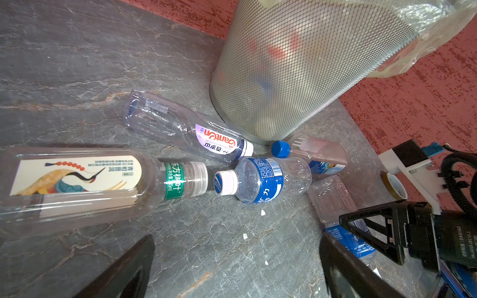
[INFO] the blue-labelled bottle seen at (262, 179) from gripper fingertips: 5.2 in.
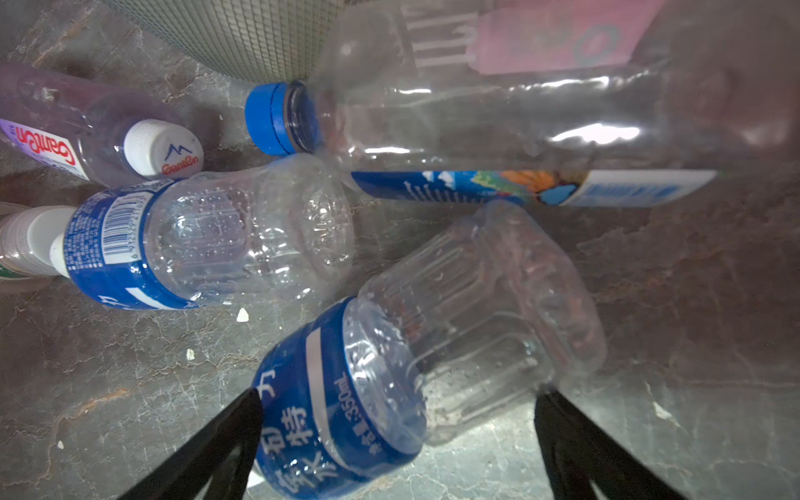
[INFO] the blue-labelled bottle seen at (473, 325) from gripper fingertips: 1.5 in.
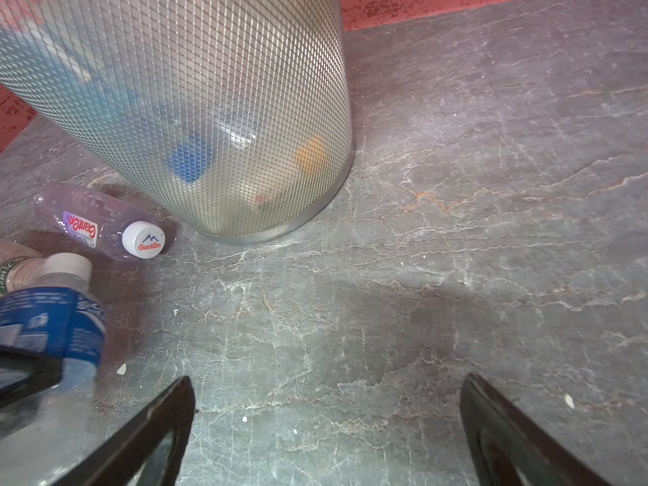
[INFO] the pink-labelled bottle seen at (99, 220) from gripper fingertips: 10.9 in.
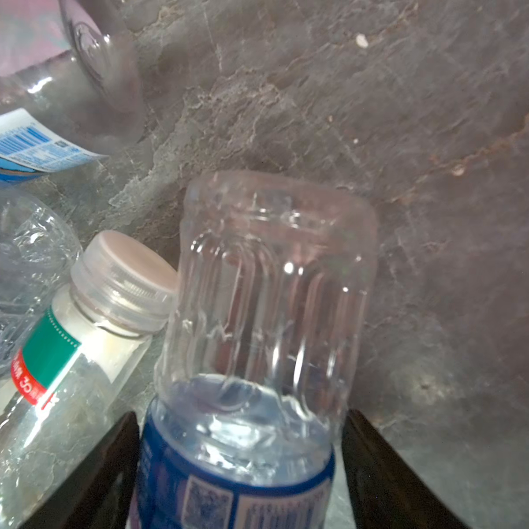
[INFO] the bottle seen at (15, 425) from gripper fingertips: 3.0 in.
